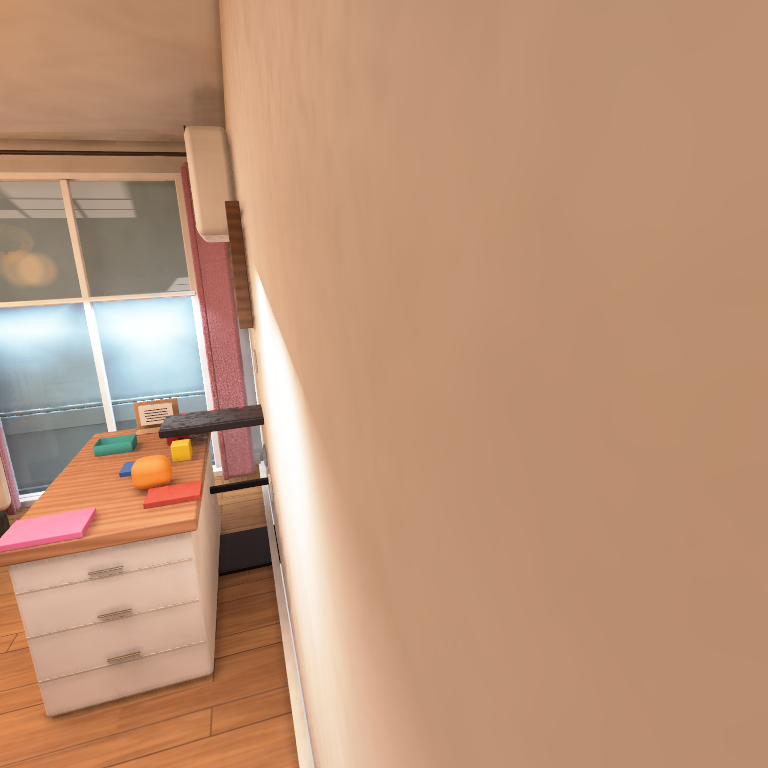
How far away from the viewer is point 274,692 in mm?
1980

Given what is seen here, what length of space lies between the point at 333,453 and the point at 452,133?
342mm

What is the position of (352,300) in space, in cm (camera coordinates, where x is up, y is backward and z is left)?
(5.3, -30.7, 2.0)

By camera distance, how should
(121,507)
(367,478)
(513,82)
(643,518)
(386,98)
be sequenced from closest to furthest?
1. (643,518)
2. (513,82)
3. (386,98)
4. (367,478)
5. (121,507)

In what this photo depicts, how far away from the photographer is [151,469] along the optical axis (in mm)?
2100

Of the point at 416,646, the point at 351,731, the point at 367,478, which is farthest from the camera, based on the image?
the point at 351,731

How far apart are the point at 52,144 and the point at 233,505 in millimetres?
2946

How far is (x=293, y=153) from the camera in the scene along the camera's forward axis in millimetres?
475

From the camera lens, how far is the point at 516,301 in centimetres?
12.7

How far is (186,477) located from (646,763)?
2.404 metres

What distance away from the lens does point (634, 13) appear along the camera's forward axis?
0.082 m

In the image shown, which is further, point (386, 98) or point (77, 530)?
point (77, 530)

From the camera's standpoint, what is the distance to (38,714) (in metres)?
1.937

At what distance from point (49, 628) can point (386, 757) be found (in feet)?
6.691

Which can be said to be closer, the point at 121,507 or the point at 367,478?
the point at 367,478

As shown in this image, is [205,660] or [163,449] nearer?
[205,660]

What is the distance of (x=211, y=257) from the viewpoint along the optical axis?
12.089 feet

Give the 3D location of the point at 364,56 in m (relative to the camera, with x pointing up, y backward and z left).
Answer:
(0.153, -0.226, 0.009)

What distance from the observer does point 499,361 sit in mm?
139

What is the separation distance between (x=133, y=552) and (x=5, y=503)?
2.166m

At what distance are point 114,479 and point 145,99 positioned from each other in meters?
2.195

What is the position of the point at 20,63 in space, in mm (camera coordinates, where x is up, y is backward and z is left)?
(1524, -2299, 1728)

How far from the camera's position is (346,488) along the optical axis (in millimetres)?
408
